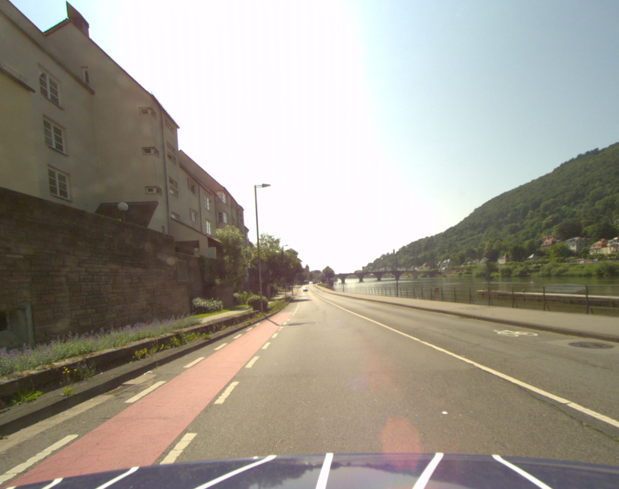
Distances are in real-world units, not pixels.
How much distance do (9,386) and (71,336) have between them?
595cm

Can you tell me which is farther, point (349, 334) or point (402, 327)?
point (402, 327)

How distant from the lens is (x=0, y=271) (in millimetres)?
8025

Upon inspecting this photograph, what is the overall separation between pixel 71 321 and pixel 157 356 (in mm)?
4265

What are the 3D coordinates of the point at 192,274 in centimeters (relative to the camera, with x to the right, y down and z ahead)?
(-756, 204, 2170)

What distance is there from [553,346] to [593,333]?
1835mm

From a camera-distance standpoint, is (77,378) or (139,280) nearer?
(77,378)

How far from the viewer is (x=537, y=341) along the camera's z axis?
27.7 feet

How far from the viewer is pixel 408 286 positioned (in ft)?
99.7

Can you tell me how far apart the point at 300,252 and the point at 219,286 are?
2808cm

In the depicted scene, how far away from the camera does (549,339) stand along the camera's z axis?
8.50 meters

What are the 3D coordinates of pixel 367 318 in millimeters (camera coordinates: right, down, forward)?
(3041, 3827, 16249)

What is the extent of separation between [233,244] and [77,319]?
60.7 ft

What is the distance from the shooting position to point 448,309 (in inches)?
685

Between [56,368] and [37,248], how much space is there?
5333 millimetres

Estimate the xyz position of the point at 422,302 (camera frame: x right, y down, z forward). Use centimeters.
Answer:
(852, 431, 2338)

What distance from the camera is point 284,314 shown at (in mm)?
22242

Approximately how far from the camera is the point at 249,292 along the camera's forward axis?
37.8 metres

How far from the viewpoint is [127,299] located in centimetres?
1258

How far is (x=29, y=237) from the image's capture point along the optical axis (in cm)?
898

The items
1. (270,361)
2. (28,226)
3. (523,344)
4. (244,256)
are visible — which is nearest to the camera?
(270,361)

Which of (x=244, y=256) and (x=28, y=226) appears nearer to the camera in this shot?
(x=28, y=226)

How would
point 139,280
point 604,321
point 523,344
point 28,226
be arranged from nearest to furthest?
point 523,344
point 28,226
point 604,321
point 139,280
